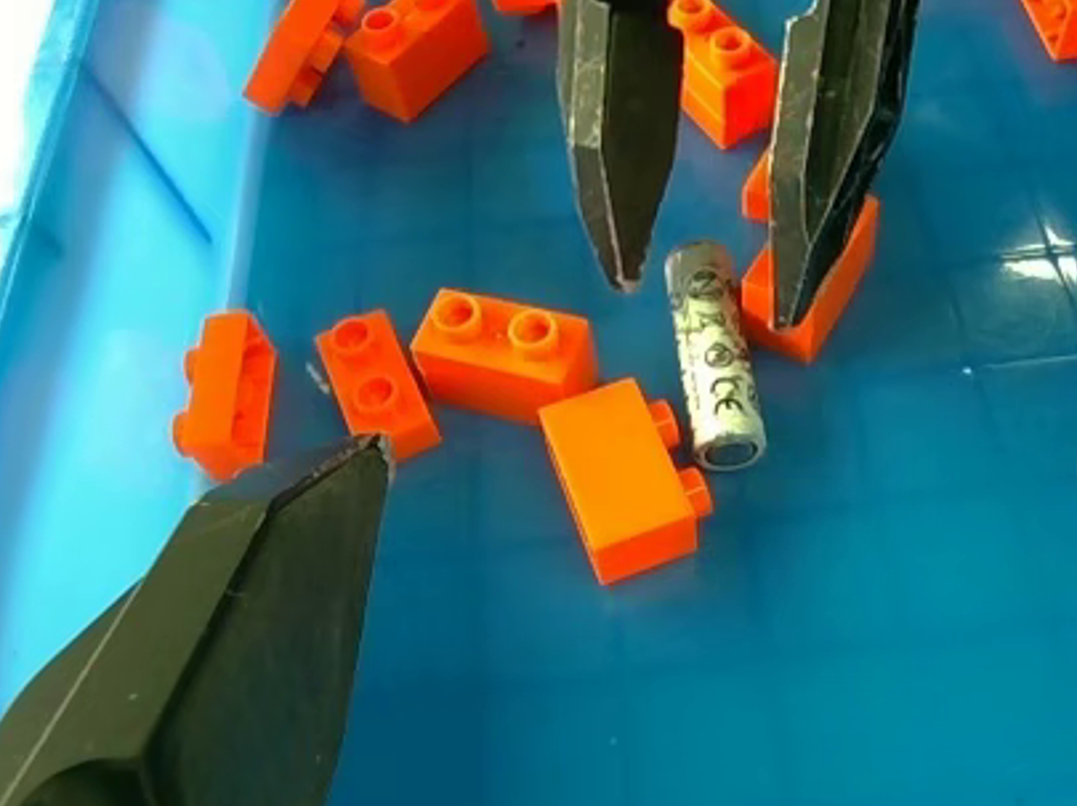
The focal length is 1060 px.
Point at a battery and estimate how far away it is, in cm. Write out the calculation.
Pixel: (719, 349)
Edges: (678, 364), (748, 350)
Apparent size = √((748 - 678)² + (364 - 350)²) = 71 px
True size ≈ 1.4 cm
Depth = focal length × true size / apparent size = 1060 × 1.4 / 71 = 20.9 cm
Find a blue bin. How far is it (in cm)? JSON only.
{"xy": [945, 655], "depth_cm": 18.0}
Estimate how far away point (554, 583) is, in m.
0.191
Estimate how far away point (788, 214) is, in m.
0.171
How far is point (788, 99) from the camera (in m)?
0.166
